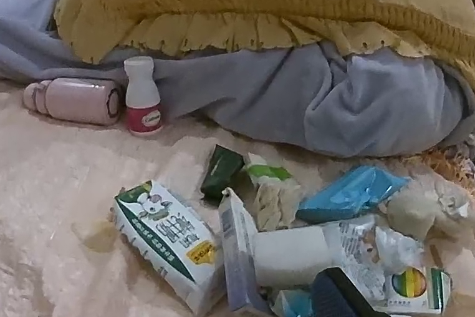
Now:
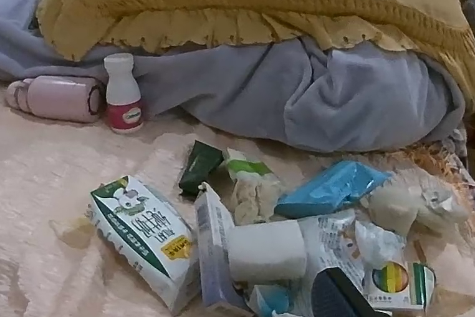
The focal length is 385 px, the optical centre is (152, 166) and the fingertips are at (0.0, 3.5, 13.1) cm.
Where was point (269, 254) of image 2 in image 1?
[293, 259]
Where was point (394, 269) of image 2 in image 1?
[413, 274]
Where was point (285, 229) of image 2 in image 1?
[309, 235]
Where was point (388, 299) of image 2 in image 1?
[407, 304]
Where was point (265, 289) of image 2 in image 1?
[289, 294]
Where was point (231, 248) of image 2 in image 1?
[256, 253]
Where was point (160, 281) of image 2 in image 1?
[185, 285]
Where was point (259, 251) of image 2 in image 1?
[283, 256]
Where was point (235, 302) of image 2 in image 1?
[260, 307]
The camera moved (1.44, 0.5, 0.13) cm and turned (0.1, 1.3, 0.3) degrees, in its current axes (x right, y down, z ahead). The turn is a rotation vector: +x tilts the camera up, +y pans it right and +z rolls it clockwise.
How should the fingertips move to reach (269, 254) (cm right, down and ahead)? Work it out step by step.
Same point in image 1: (293, 259)
Lens distortion: too large to triangulate
Depth by eye ≈ 26.8 cm
Right of the camera ≈ 8.6 cm
Down from the camera ≈ 6.4 cm
Offset = (right, down, depth) - fingertips = (8.6, 6.4, 26.8) - (0.0, 3.5, 13.1) = (8.6, 2.9, 13.7) cm
Would the fingertips close on that exact spot? no
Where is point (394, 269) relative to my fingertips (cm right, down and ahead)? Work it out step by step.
Same point in image 1: (413, 274)
Lens distortion: too large to triangulate
Depth by eye ≈ 27.1 cm
Right of the camera ≈ 20.5 cm
Down from the camera ≈ 8.7 cm
Offset = (right, down, depth) - fingertips = (20.5, 8.7, 27.1) - (0.0, 3.5, 13.1) = (20.5, 5.2, 14.0) cm
Would the fingertips close on that exact spot? no
